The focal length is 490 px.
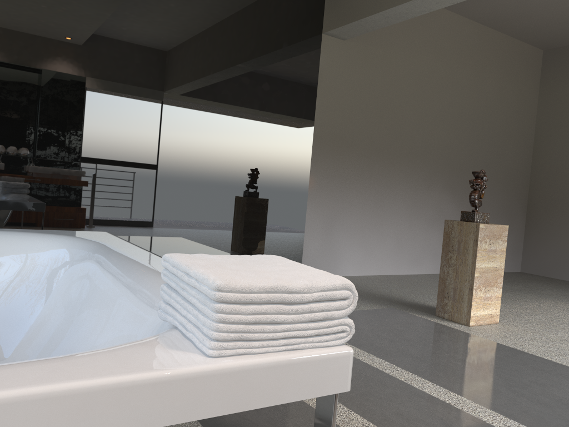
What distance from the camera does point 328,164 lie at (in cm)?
480

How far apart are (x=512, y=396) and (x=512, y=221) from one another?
490 centimetres

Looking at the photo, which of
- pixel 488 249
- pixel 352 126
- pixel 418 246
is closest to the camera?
pixel 488 249

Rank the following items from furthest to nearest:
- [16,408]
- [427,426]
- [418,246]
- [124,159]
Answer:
[418,246] → [124,159] → [427,426] → [16,408]

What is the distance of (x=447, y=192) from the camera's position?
5773 mm

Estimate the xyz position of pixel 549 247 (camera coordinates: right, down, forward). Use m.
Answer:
(3.44, 0.51, 6.41)

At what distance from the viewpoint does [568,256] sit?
6.20 metres

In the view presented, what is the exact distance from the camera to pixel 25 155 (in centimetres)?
338

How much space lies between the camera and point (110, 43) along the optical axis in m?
3.62

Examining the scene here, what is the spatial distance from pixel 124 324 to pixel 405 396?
1.20 meters

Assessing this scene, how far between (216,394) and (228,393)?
0.07 feet

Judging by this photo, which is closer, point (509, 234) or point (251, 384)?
point (251, 384)

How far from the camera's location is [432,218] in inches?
223

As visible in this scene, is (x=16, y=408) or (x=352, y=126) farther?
(x=352, y=126)

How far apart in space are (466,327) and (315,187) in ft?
6.47

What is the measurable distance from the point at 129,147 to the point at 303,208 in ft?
5.60

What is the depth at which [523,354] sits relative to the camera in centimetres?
276

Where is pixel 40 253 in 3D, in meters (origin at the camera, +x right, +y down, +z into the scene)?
(-1.07, 0.20, 2.16)

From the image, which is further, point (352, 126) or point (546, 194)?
point (546, 194)

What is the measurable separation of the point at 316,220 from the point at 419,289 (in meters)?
1.16

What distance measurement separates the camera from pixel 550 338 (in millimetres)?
3176

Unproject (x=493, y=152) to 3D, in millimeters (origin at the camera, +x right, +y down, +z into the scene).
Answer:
(2632, -711, 6200)

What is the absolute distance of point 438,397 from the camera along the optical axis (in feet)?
6.67
